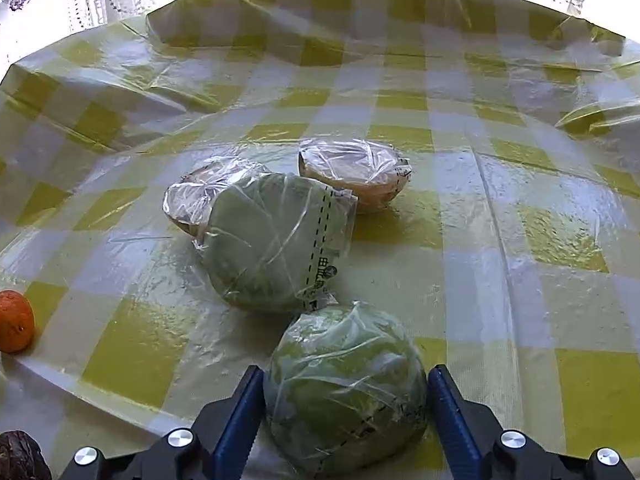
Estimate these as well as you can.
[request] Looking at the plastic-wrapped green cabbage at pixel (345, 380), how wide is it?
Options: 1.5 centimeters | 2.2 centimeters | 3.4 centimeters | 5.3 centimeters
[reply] 5.3 centimeters
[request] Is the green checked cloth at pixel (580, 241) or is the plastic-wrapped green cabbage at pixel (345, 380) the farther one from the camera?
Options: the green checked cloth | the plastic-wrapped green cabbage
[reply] the green checked cloth
